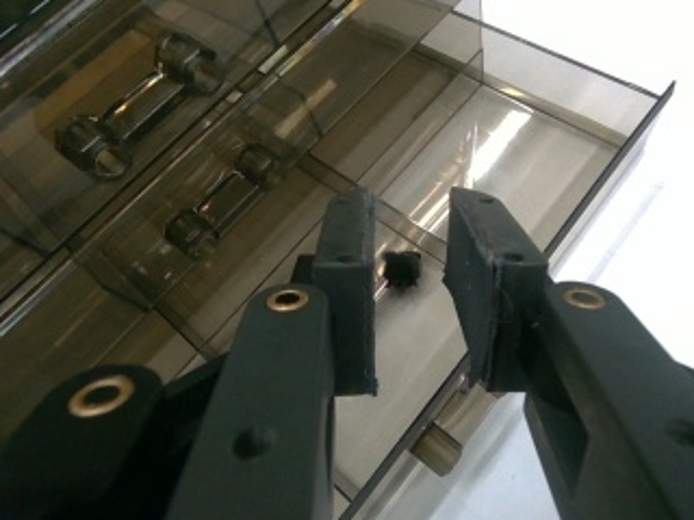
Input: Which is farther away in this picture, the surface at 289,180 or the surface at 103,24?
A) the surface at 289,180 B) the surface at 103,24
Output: A)
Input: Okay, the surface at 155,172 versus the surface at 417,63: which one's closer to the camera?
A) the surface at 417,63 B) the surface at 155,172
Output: B)
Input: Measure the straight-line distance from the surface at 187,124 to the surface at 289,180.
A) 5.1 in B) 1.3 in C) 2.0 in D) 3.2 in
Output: D)
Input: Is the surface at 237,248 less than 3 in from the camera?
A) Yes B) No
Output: B)
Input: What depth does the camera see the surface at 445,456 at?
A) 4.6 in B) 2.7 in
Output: A)
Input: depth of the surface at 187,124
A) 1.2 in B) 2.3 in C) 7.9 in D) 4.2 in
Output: D)
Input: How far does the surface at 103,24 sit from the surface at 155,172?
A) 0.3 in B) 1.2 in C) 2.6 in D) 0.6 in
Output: B)
